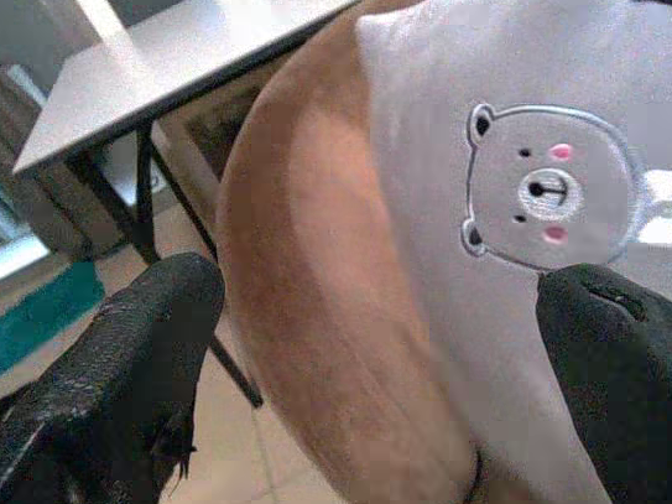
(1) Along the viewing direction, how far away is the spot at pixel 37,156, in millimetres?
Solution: Somewhere near 676mm.
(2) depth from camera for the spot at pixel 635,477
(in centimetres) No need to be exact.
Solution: That's 7cm.
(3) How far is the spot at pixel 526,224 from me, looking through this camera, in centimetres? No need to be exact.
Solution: The depth is 22cm.
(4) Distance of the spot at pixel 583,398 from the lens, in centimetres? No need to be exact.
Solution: It's about 9cm away.
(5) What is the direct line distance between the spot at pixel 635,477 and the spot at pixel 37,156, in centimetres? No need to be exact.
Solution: approx 76cm
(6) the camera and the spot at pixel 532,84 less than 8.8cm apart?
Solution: No
